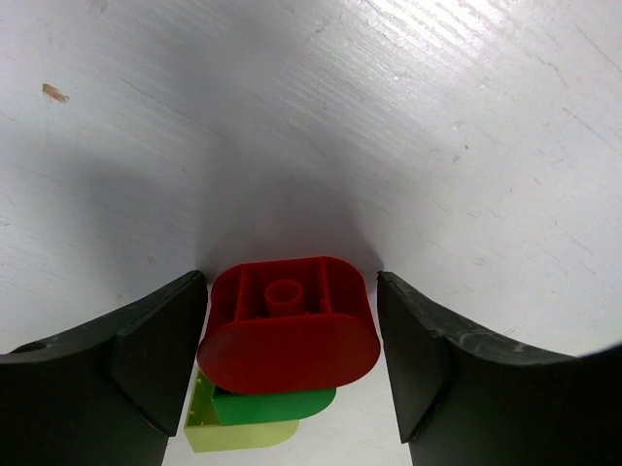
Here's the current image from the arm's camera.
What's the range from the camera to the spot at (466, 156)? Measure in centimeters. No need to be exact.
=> 13
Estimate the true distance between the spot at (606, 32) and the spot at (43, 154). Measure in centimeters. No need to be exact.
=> 17
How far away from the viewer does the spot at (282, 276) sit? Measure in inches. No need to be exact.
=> 6
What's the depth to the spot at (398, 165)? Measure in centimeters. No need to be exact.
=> 13
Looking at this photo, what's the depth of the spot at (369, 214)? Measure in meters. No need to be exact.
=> 0.14
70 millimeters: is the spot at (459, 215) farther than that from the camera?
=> yes
